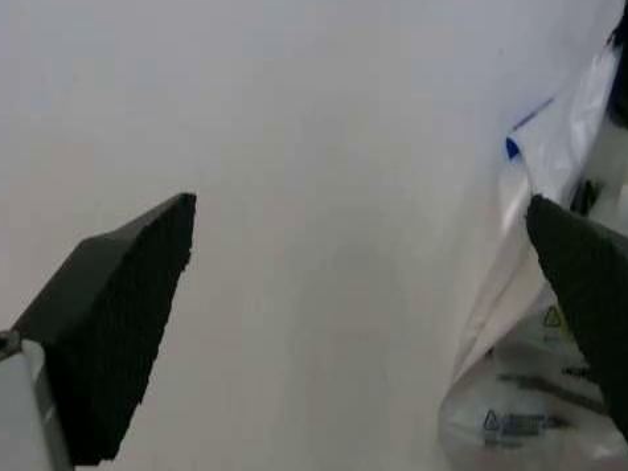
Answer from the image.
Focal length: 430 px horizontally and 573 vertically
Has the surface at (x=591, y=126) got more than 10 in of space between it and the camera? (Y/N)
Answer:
Y
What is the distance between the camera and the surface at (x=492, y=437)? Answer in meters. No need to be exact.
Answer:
Approximately 0.48 m.
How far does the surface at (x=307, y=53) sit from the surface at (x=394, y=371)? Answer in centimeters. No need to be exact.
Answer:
About 30 cm apart.
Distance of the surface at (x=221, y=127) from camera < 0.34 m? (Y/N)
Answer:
N
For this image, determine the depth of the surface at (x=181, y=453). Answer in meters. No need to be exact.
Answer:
I'd say 0.57 m.
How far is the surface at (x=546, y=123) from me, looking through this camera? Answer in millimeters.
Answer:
395 mm.
